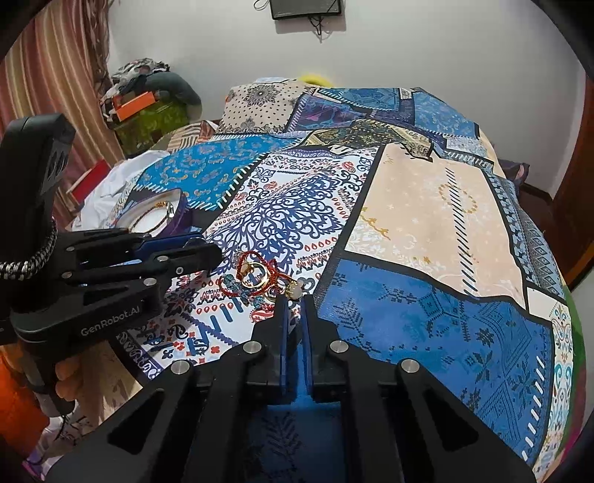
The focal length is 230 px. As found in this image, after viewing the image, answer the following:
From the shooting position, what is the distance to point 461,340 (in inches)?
3.61

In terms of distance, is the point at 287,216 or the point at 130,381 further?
the point at 287,216

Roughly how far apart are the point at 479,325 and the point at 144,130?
1777 millimetres

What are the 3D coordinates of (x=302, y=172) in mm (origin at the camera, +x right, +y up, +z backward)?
(16, 93, -284)

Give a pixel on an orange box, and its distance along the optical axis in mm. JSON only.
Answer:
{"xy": [134, 102], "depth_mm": 1027}

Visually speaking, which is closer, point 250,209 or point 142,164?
point 250,209

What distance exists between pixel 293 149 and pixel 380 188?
170mm

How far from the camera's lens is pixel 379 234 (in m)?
0.16

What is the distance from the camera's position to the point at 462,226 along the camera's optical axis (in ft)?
0.59

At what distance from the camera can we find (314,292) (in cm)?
13.6

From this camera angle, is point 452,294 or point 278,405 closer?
point 278,405

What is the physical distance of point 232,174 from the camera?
30.4 centimetres

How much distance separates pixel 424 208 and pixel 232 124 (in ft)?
1.86

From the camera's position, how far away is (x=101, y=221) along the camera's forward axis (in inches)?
22.53

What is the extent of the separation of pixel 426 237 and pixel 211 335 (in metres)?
0.17

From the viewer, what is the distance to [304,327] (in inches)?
3.82

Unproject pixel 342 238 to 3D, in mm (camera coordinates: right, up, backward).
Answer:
(38, 5, -162)

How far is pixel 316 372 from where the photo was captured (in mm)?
70
